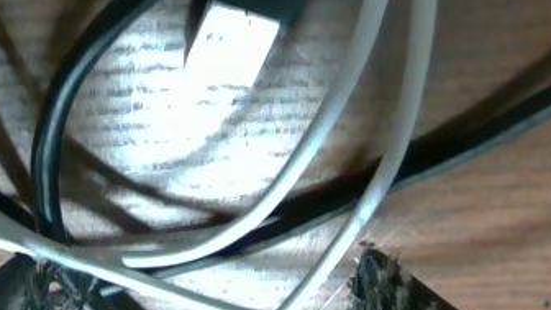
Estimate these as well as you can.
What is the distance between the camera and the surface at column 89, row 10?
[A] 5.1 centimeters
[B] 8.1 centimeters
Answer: [B] 8.1 centimeters
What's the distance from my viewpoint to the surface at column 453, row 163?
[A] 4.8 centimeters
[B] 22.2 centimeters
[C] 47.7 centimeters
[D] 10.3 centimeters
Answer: [D] 10.3 centimeters
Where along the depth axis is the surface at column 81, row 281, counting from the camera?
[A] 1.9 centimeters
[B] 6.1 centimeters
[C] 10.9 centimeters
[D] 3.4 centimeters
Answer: [C] 10.9 centimeters
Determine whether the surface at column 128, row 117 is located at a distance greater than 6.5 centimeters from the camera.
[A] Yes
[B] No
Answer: [A] Yes
